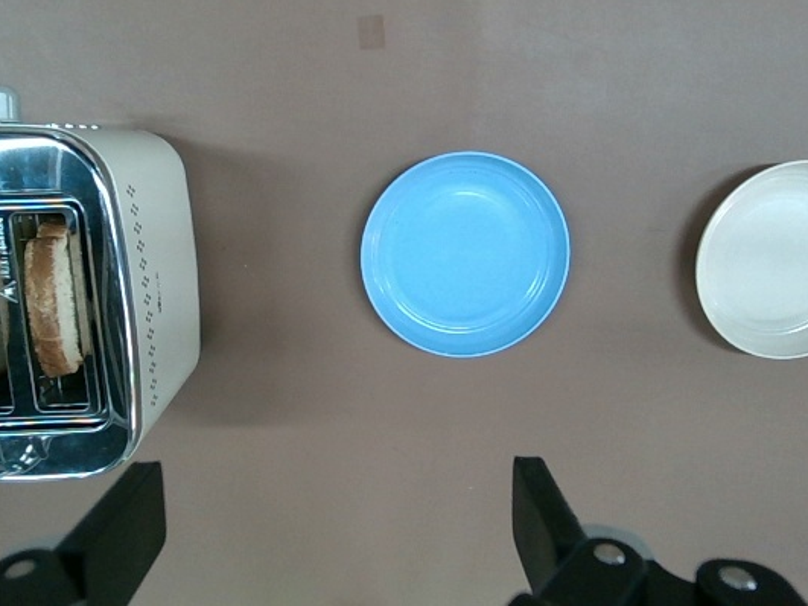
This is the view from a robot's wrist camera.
- L/R offset from the jaws to the blue plate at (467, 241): Right 4 inches
- L/R offset from the jaws to the toaster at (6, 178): Left 9 inches
- gripper-frame vertical shift to the toaster: Up 3 inches
- sensor-to-toaster distance: 15 inches
- gripper advance to level with the blue plate: 16 inches
